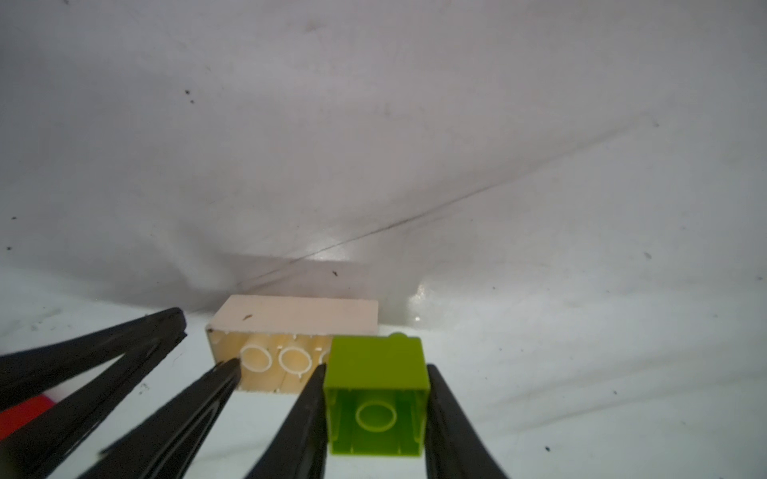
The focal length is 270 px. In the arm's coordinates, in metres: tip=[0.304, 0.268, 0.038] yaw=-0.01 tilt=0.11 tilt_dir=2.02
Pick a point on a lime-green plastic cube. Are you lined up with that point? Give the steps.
Lime-green plastic cube: pixel (376, 376)
Spot straight below the gripper: (376, 383)
Gap right in the picture ≈ 0.001 m
Gap up in the picture ≈ 0.013 m
Picture right, in the arm's axes = (cos(yaw), sin(yaw)) = (cos(-0.01), sin(-0.01)) = (1.000, -0.010)
Picture up, in the arm's axes = (-sin(yaw), cos(yaw)) = (0.010, 1.000)
Move = gap right · picture right + gap up · picture up = 0.001 · (1.000, -0.010) + 0.013 · (0.010, 1.000) = (0.001, 0.013) m
Target = tip + move = (0.304, 0.268) + (0.001, 0.013) = (0.305, 0.281) m
Distance to move = √(0.001² + 0.013²) = 0.013 m
Lined up (within 0.02 m)? 0.013 < 0.02, so yes
